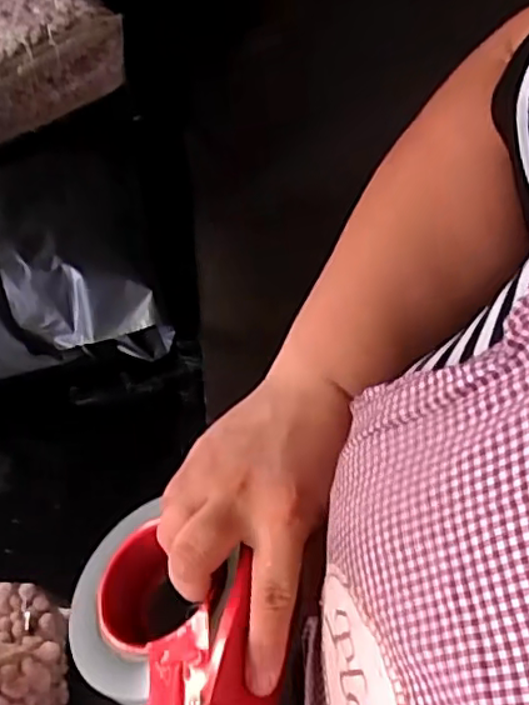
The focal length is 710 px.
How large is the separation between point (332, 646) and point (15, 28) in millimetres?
609

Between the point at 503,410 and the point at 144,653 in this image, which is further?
the point at 144,653

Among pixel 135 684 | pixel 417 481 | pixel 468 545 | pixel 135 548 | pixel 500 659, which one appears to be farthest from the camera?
pixel 135 548

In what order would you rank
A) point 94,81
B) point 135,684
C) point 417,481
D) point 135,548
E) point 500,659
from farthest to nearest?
point 94,81
point 135,548
point 135,684
point 417,481
point 500,659

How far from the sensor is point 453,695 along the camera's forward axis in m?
0.214

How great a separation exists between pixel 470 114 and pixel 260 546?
24.8cm

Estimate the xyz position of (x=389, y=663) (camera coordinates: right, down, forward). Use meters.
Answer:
(0.043, 0.109, 0.244)

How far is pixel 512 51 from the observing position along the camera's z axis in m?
0.389

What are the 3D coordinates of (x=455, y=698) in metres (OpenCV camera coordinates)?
(0.057, 0.105, 0.212)

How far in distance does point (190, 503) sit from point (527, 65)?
0.264m

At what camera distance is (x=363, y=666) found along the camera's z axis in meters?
0.263

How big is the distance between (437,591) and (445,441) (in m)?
0.052

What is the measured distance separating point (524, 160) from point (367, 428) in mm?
173

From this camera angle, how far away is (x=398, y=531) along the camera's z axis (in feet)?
0.830

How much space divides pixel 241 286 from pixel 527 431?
124.4cm

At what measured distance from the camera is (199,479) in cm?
35.2

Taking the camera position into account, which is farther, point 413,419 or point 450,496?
point 413,419

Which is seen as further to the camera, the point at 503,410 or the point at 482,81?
the point at 482,81

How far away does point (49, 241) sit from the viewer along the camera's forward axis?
55.3 cm

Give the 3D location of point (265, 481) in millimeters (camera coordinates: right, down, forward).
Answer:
(0, 63, 339)

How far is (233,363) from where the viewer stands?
1.599m

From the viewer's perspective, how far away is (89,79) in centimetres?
68.4

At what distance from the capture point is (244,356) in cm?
159.7
